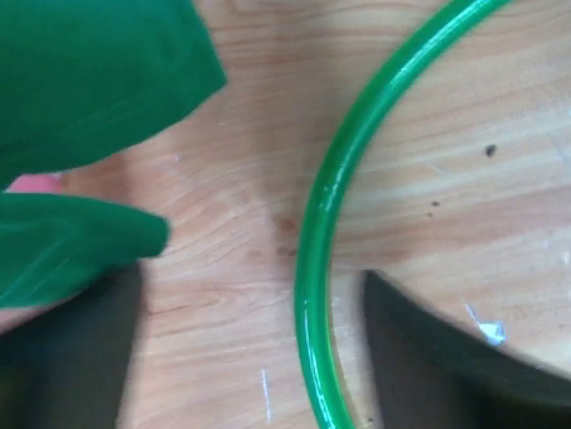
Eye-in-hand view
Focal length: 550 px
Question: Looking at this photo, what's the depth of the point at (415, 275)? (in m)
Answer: 0.207 m.

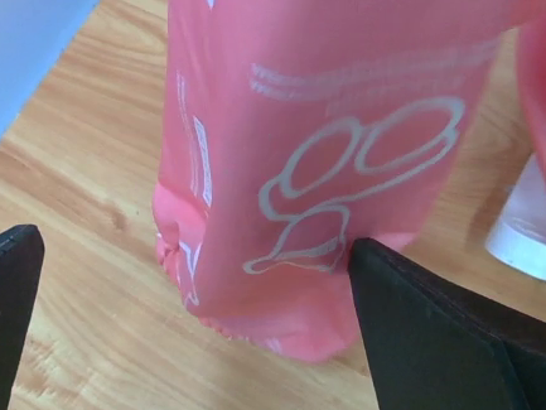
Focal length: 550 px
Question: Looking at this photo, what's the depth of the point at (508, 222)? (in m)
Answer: 0.235 m.

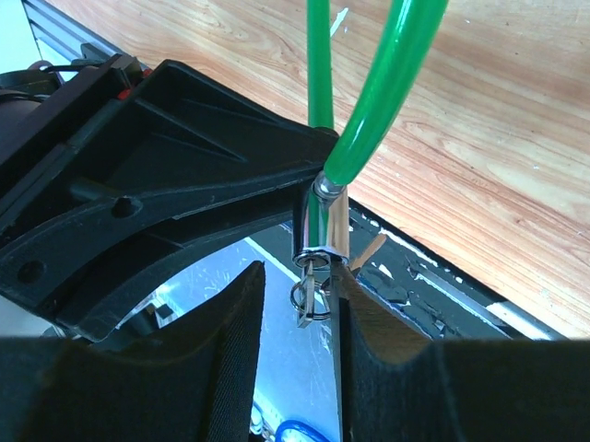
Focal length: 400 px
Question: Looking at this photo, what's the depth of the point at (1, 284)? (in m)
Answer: 0.118 m.

